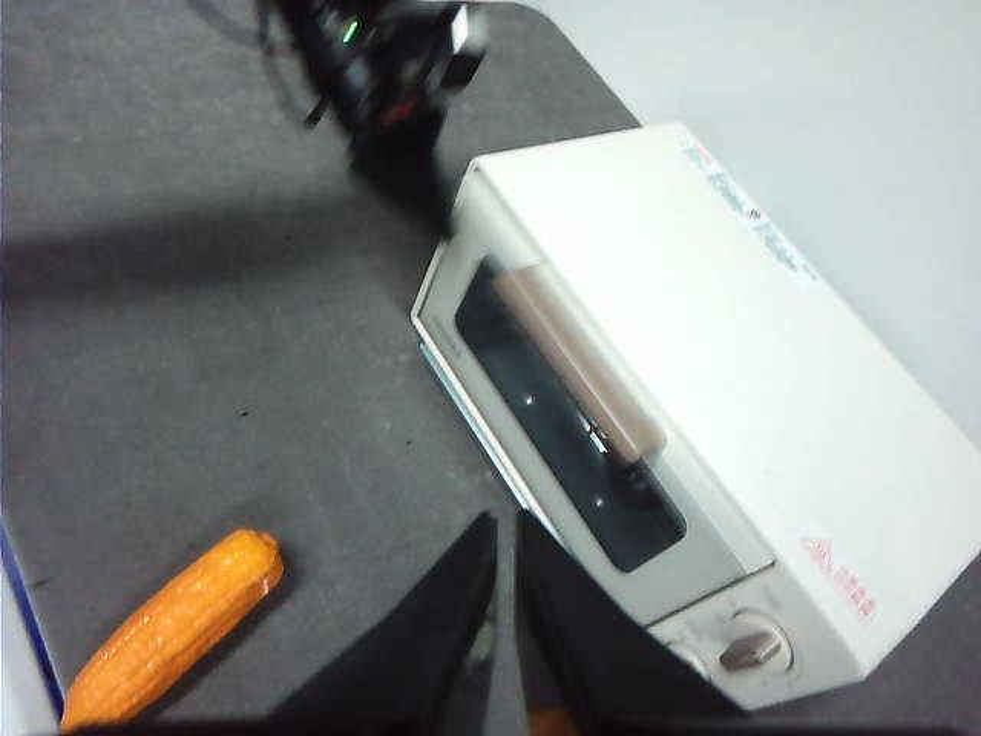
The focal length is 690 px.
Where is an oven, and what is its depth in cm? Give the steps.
Pixel: (675, 307)
Edge pixels: (467, 169), (899, 640)
Size in pixels = sqrt((899 - 467)**2 + (640 - 169)**2) = 639 px
Real size ~ 36.0 cm
Distance from the camera = focal length * real size / size in pixels = 690 * 36.0 / 639 = 38.9 cm
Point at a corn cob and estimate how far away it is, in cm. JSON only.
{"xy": [177, 621], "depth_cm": 37.9}
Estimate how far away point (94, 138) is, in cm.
59.5
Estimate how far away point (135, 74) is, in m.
0.654
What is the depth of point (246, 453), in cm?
48.8
